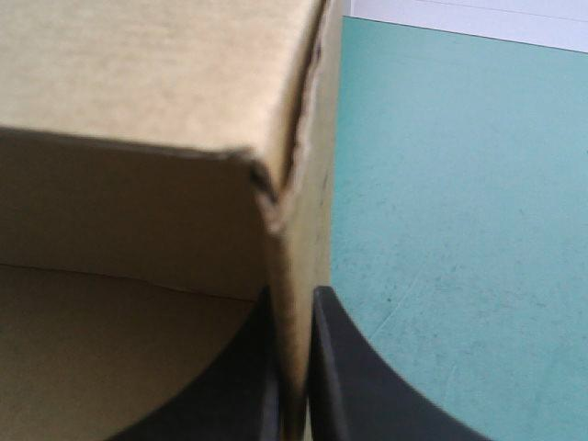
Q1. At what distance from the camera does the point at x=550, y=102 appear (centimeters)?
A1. 38.2 centimeters

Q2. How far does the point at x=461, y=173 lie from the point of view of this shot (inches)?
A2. 13.2 inches

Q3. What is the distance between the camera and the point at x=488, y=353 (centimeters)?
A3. 25.0 centimeters

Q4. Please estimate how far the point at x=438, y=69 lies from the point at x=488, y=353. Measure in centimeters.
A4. 26.2 centimeters

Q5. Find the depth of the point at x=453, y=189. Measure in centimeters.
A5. 32.5 centimeters

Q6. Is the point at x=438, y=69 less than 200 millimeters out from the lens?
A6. no

